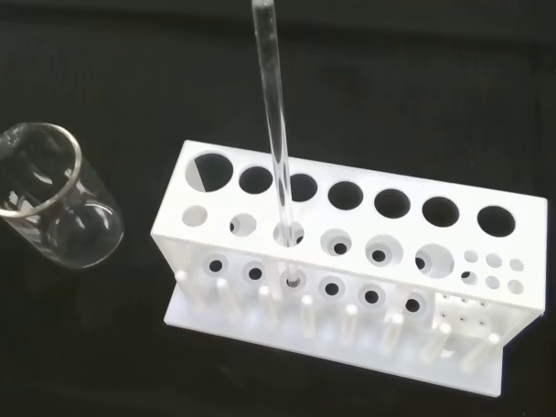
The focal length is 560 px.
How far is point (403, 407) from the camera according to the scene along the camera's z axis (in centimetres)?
36.4

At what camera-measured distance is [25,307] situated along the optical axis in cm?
40.9

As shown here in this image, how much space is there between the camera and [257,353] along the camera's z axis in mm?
385

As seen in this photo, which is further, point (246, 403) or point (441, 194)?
point (246, 403)

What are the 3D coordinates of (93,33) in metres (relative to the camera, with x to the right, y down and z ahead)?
(-0.175, -0.167, 0.536)

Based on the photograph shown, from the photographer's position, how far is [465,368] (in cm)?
36.5

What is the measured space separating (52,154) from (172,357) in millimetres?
161

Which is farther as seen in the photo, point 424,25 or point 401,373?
point 424,25

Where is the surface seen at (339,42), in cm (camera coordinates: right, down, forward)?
(5.7, -15.3, 51.6)

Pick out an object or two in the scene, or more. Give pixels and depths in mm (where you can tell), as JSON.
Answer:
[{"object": "white test tube rack", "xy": [351, 271], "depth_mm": 316}, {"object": "glass rod", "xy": [275, 144]}]

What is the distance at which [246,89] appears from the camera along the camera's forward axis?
19.50 inches

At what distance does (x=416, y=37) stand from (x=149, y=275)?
0.319 m

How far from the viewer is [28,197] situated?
39.7 centimetres

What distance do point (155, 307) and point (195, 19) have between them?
287 millimetres

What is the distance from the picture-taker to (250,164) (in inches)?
13.97

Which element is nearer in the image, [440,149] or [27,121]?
[440,149]

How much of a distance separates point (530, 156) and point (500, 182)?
0.036 meters

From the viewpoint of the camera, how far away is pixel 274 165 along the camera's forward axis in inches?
10.95
